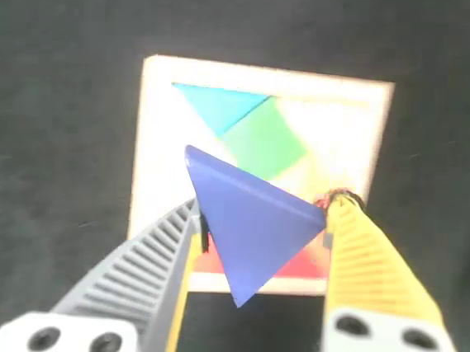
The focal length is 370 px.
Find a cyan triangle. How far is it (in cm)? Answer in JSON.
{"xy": [221, 108], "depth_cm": 18.0}
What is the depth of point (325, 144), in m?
0.191
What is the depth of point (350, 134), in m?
0.191
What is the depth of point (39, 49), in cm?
17.4
